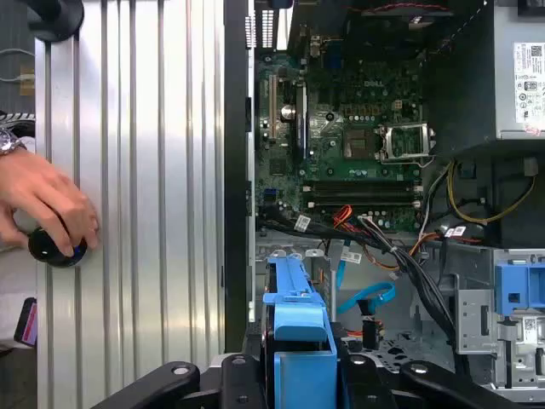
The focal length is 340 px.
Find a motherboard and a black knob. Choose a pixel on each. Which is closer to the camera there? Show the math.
Motherboard: at (328, 115), depth ~ 46.3 cm
Black knob: at (44, 250), depth ~ 41.9 cm
Compare the depths: 41.9 < 46.3
Closer: black knob
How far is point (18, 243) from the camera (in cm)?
42.9
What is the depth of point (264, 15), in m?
0.379
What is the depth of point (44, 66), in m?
0.480
